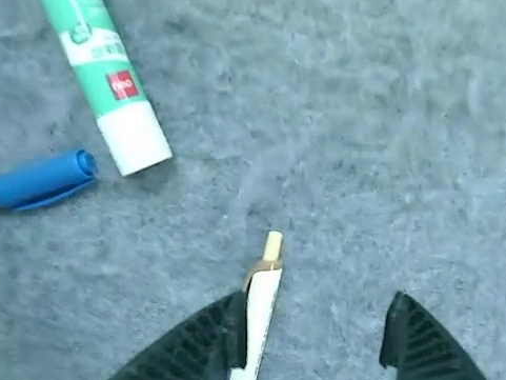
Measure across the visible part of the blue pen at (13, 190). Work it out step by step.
Actual span ≈ 1.6 cm
Opposite edges: (8, 174), (20, 210)
Span in pixels = √((20 - 8)² + (210 - 174)²) = 38 px
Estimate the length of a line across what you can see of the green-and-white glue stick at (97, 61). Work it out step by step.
Actual span ≈ 1.9 cm
Opposite edges: (75, 72), (124, 49)
Span in pixels = √((124 - 75)² + (72 - 49)²) = 54 px
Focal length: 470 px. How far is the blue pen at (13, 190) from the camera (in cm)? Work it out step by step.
Depth = focal length · actual span / span in pixels = 470 · 1.6 / 38 = 19.8 cm
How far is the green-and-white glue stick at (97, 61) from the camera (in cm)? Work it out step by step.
Depth = focal length · actual span / span in pixels = 470 · 1.9 / 54 = 16.5 cm
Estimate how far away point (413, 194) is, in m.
0.179
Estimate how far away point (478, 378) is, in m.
0.096
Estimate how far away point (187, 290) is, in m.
0.197
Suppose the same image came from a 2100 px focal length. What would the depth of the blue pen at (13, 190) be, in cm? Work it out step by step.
Depth = focal length · actual span / span in pixels = 2100 · 1.6 / 38 = 88.4 cm
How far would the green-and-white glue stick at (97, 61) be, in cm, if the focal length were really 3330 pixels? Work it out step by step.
Depth = focal length · actual span / span in pixels = 3330 · 1.9 / 54 = 117.2 cm
